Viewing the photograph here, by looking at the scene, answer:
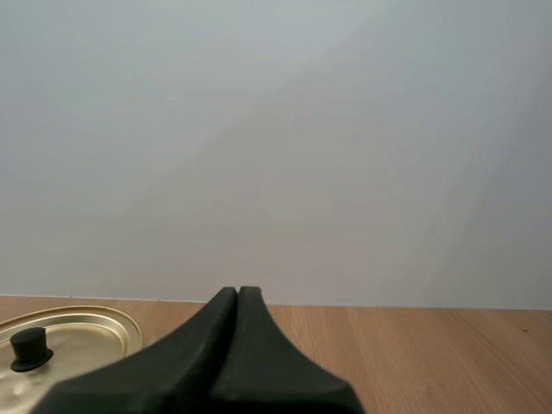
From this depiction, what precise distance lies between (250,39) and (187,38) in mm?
74

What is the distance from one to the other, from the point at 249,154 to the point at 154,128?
12.5cm

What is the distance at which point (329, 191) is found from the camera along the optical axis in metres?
0.458

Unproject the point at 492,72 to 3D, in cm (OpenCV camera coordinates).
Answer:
(26.6, -17.0, 41.3)

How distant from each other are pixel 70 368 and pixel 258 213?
27.1 centimetres

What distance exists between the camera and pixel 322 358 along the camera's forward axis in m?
0.407

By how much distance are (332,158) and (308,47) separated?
0.456 feet

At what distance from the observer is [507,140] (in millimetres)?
436

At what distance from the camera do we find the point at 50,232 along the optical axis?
18.61 inches

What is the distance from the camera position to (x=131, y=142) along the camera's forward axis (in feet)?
1.418

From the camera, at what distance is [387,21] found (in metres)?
0.397

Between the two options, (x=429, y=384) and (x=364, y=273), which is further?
(x=364, y=273)

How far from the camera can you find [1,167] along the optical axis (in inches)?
17.40

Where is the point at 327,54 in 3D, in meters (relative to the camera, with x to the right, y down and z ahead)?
(0.059, -0.188, 0.405)

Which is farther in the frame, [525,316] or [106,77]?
[525,316]

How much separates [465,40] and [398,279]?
324 mm

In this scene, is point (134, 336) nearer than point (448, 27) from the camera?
Yes

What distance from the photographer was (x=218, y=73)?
16.04 inches

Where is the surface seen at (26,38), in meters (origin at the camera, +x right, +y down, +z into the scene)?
(-0.298, -0.202, 0.393)

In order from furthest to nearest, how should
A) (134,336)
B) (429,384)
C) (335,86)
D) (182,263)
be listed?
1. (182,263)
2. (335,86)
3. (429,384)
4. (134,336)

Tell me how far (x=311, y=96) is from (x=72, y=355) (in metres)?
0.371

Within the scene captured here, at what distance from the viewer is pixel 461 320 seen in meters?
0.488

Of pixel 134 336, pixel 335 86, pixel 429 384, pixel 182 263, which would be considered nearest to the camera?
pixel 134 336
